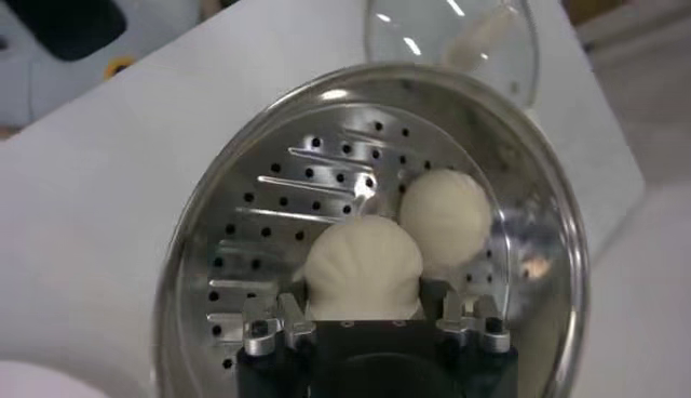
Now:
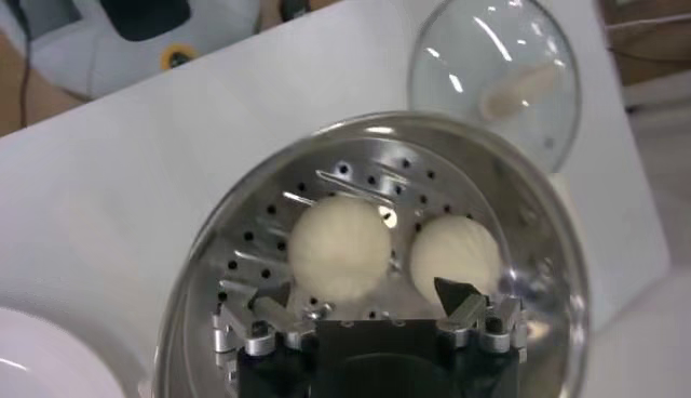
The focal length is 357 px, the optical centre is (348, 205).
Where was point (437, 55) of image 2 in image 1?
[388, 20]
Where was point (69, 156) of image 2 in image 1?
[20, 185]
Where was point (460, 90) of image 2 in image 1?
[418, 52]
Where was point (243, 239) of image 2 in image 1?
[225, 233]
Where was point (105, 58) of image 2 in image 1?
[44, 84]
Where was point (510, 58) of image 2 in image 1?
[462, 13]
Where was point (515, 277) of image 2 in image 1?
[505, 219]
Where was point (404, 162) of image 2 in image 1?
[376, 125]
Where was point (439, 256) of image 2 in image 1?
[430, 214]
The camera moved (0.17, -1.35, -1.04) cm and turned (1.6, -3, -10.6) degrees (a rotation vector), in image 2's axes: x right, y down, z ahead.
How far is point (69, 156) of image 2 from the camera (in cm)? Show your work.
Same point in image 1: (20, 185)
Lens distortion: small
With the camera's turn undone = (20, 185) rotated by (-1.6, 3, 10.6) degrees = (62, 140)
Disparity in y = 140 - 156 = -16 px
Pixels from centre = 140 - 205 = -65 px
Depth = (focal length · move down - pixels from centre · move ahead) / disparity = (357 · (-1.35) - (-65) · (-1.04)) / (-16) = (-481.95 - 67.6) / (-16) = -549.55 / (-16) = 34.3 cm
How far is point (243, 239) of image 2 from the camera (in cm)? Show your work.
Same point in image 1: (225, 233)
Lens distortion: small
With the camera's turn undone = (225, 233) rotated by (-1.6, 3, 10.6) degrees = (241, 221)
Disparity in y = 221 - 239 = -18 px
Pixels from centre = 221 - 205 = 16 px
Depth = (focal length · move down - pixels from centre · move ahead) / disparity = (357 · (-1.35) - 16 · (-1.04)) / (-18) = (-481.95 - (-16.64)) / (-18) = -465.31 / (-18) = 25.9 cm
